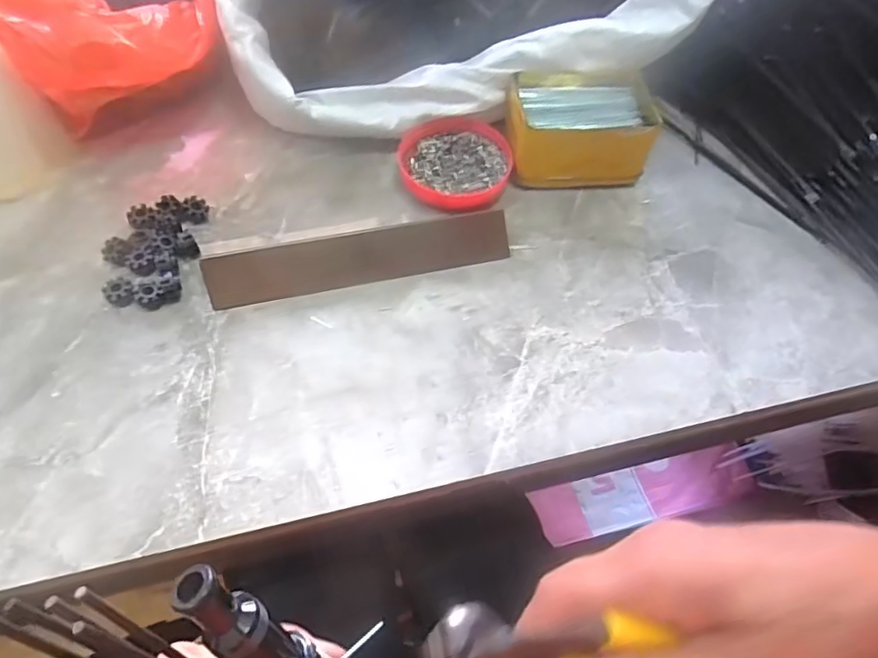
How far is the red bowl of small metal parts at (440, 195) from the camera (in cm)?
47.2
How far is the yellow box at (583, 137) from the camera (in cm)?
47.5
